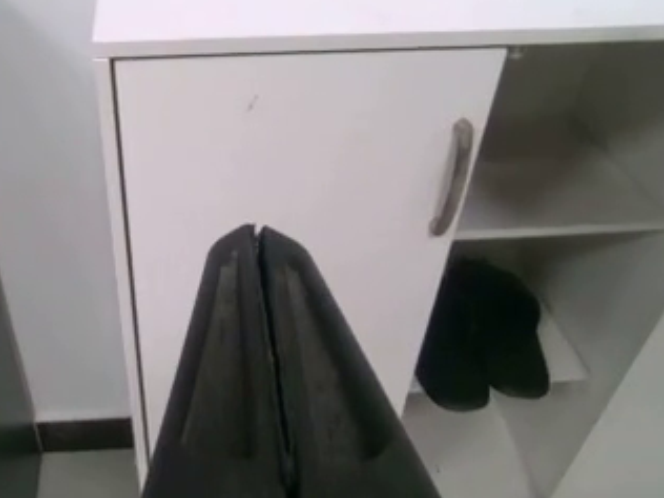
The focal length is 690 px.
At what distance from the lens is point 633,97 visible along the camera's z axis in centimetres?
72.2

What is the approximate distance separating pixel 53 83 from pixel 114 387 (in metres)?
0.461

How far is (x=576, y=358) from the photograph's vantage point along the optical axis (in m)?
0.805

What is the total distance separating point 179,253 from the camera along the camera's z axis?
49.3 centimetres

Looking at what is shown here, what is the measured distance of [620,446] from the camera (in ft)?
2.462

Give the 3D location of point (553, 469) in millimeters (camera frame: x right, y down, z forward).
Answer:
(251, 257, 843)

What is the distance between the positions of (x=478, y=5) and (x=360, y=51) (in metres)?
0.095

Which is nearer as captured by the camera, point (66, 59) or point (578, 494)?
point (66, 59)

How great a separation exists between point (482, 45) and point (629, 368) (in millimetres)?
412

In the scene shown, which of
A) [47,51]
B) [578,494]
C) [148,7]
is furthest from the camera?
[578,494]

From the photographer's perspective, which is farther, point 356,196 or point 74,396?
point 74,396

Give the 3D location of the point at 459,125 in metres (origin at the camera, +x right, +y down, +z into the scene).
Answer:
(0.081, -0.082, 0.482)

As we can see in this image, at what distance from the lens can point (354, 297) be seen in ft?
1.839

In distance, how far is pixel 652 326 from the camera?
27.37 inches

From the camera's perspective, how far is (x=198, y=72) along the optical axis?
415 mm

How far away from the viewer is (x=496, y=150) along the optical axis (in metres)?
0.735

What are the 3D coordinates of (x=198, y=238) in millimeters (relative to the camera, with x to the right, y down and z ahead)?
(-97, -8, 489)

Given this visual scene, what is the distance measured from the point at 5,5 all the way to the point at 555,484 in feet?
2.558

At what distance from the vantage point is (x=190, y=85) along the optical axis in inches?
16.45

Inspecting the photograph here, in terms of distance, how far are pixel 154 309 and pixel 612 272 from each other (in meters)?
0.475

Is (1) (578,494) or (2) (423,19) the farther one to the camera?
(1) (578,494)

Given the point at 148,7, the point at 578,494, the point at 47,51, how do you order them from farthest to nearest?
1. the point at 578,494
2. the point at 47,51
3. the point at 148,7

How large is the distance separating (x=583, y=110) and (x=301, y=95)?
0.450 m
